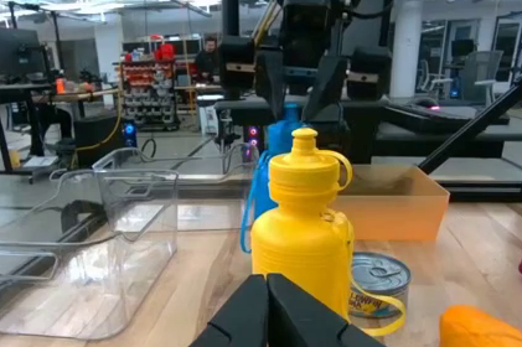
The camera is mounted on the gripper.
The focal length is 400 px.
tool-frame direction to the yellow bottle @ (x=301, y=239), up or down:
Down.
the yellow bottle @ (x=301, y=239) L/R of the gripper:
Right.
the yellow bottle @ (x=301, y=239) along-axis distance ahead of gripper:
142 mm.
